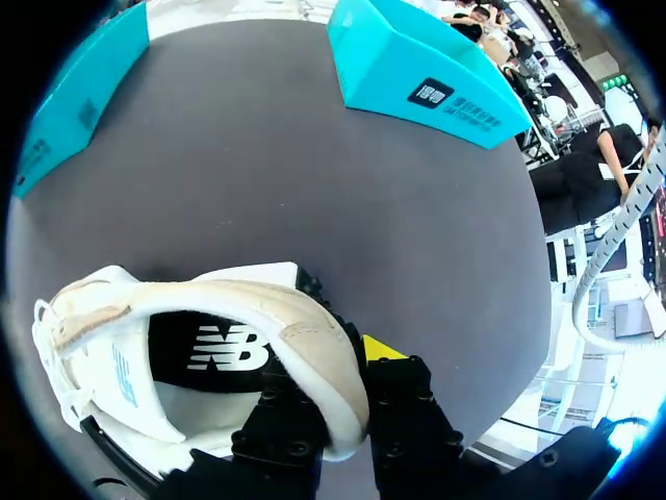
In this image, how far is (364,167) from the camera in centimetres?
25.2

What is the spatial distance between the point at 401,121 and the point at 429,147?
0.06 metres

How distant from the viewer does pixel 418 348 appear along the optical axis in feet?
0.82

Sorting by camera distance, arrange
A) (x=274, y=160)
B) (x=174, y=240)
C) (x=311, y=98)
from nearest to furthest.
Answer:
(x=174, y=240), (x=274, y=160), (x=311, y=98)

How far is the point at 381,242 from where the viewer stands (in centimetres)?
24.7

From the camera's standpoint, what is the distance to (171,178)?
166 millimetres

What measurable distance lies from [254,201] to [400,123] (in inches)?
9.77

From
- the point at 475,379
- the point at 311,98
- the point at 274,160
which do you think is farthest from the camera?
the point at 475,379

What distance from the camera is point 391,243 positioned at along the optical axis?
0.25 meters

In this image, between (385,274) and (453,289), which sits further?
(453,289)

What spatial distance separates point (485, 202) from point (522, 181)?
0.30 m

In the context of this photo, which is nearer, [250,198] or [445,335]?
[250,198]

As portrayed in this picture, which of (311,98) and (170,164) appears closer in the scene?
(170,164)

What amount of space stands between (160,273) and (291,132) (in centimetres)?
21.1

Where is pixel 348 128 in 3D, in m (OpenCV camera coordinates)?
(0.000, -0.167, 0.252)

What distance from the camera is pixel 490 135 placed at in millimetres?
329

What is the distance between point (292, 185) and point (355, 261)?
10.4 cm

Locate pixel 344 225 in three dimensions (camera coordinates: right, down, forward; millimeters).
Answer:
(-3, -33, 233)

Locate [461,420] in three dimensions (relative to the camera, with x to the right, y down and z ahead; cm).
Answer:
(20.3, 29.3, 27.0)

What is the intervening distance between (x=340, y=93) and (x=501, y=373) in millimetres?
586

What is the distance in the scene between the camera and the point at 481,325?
302mm

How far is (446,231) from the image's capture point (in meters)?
0.29

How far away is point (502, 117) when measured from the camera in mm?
260
